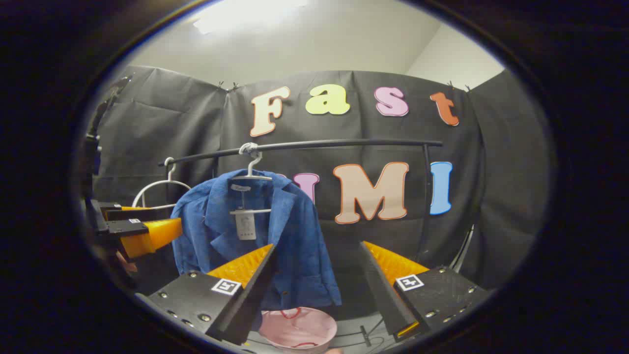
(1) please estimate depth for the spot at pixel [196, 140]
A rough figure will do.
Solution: approx. 624 millimetres
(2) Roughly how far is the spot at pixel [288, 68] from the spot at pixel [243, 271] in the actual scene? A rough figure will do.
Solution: approx. 1189 millimetres
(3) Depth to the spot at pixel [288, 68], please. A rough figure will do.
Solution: approx. 793 millimetres
